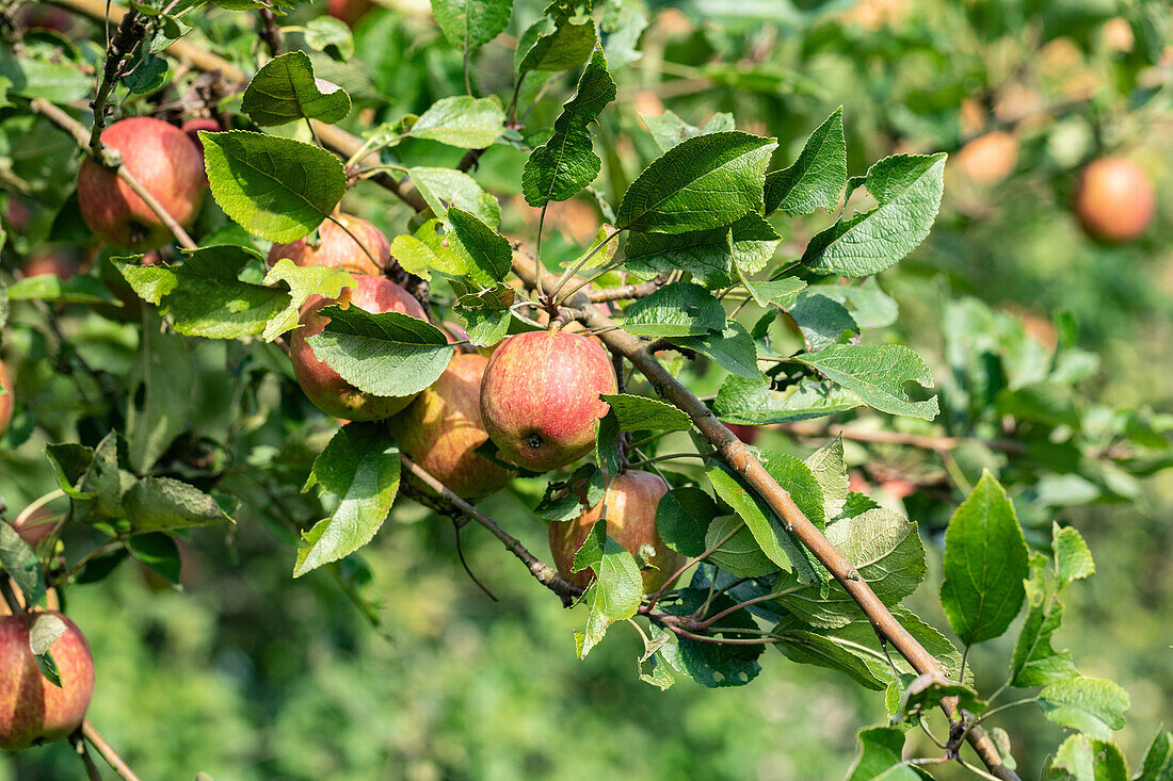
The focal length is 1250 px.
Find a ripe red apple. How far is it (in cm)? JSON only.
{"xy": [326, 375], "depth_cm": 58.5}
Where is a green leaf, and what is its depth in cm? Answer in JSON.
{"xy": [208, 292], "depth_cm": 59.7}
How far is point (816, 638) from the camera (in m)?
0.558
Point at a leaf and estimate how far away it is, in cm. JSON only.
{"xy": [983, 564], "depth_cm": 54.3}
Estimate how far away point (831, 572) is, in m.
0.546
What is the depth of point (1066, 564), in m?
0.543
